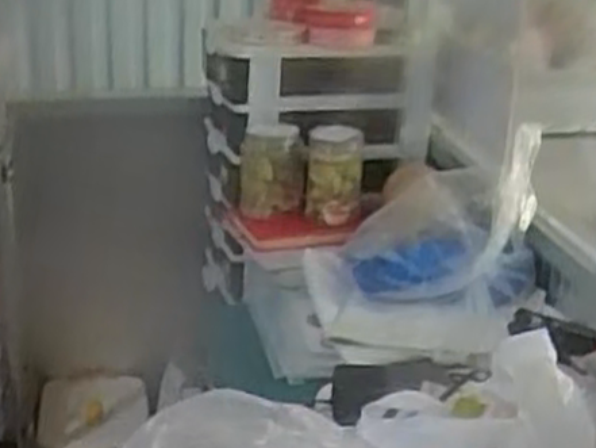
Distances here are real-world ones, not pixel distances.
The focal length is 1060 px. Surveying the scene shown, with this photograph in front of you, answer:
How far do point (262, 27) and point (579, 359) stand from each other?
3.073ft

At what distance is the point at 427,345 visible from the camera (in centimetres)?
126.5

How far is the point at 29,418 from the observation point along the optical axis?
1.684m

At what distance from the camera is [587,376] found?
1147 millimetres

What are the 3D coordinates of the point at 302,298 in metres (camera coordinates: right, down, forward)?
(0.006, 0.104, 1.486)

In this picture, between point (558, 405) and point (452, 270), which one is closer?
point (558, 405)

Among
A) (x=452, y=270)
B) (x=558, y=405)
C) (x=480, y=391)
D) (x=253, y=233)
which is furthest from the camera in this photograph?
(x=253, y=233)

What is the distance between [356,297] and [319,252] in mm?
115

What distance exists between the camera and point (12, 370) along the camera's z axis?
1.718 m

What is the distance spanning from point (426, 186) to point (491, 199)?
0.110 meters

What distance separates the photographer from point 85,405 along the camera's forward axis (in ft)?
6.545

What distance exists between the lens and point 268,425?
791 millimetres

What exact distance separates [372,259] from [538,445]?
56.3cm

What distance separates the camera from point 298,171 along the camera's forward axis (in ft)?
5.383

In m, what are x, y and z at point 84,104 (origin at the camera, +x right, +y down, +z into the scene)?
(-0.435, -0.242, 2.171)

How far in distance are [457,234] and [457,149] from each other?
13.23 inches

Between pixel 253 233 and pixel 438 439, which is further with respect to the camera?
pixel 253 233

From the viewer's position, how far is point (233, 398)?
0.816 m

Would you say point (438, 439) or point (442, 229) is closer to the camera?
point (438, 439)

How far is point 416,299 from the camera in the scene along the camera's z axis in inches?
55.15

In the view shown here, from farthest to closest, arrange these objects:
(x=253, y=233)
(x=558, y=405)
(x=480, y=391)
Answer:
(x=253, y=233) > (x=480, y=391) > (x=558, y=405)

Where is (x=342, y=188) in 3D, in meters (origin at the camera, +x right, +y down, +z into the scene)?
(0.067, -0.052, 1.609)

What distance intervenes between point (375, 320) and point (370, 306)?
0.060 m
